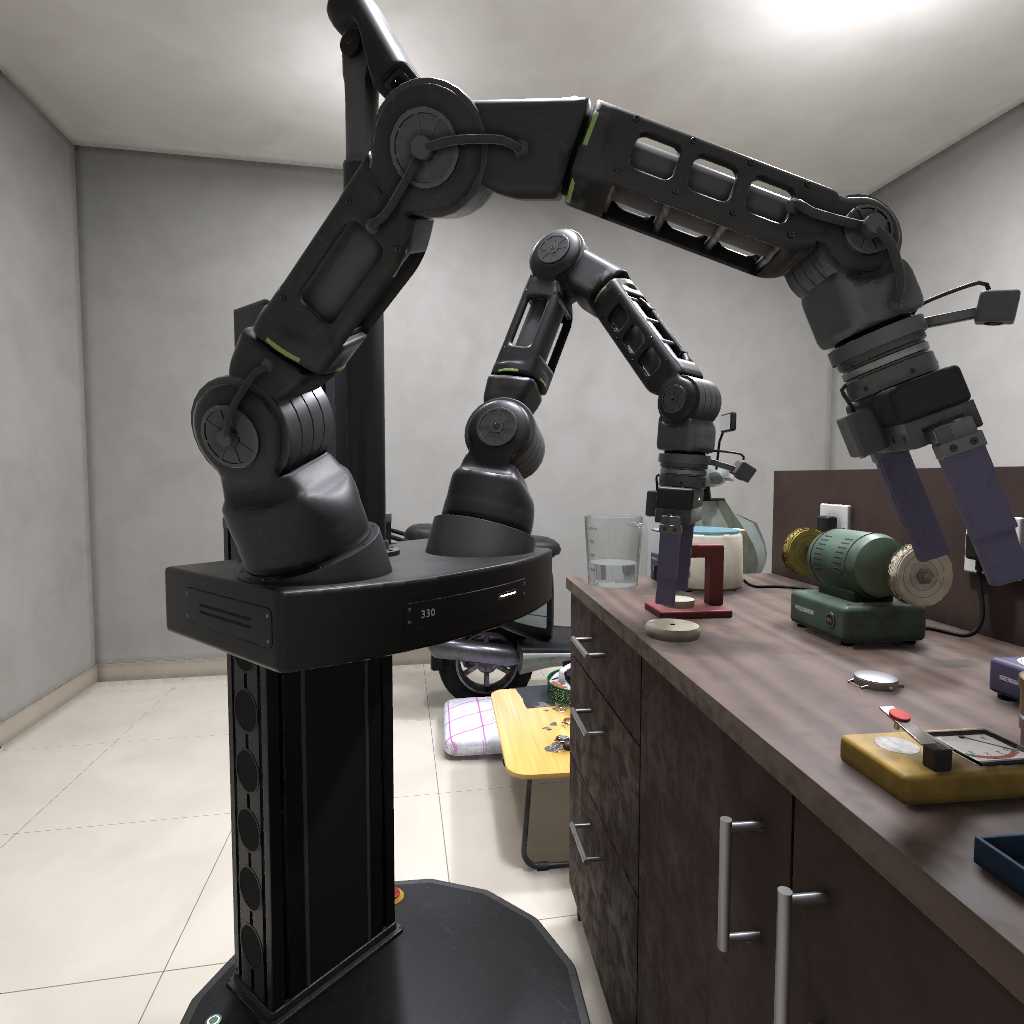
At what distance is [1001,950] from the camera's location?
0.29 m

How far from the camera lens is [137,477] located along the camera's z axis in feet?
9.76

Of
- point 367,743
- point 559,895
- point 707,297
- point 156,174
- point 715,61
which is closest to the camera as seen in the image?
point 367,743

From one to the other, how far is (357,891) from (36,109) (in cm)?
333.3

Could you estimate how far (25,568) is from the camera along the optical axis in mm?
2443

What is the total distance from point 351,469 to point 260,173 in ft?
9.59

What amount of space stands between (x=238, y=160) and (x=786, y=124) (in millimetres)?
2607

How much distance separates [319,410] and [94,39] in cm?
257.2

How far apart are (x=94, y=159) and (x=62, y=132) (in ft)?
0.48

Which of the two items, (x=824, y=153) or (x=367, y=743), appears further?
(x=824, y=153)

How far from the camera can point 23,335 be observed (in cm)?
244.6

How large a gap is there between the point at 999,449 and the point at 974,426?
288.0 centimetres

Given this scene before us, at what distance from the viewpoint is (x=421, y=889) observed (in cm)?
112.4

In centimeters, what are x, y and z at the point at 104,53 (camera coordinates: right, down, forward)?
(-151.9, -170.9, 222.8)

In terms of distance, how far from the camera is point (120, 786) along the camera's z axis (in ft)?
6.50

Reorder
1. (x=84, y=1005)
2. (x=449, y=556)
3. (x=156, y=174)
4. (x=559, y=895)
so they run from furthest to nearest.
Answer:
1. (x=156, y=174)
2. (x=559, y=895)
3. (x=84, y=1005)
4. (x=449, y=556)

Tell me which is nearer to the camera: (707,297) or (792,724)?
(792,724)

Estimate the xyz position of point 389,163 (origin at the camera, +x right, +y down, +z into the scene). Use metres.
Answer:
(-0.095, -0.270, 0.463)

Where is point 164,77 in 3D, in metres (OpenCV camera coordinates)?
(-1.373, -1.717, 2.362)

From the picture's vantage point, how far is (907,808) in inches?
16.03

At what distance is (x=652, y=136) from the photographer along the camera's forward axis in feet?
1.50

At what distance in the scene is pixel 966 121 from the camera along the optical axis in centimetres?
265.2

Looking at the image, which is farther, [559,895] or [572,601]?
[559,895]
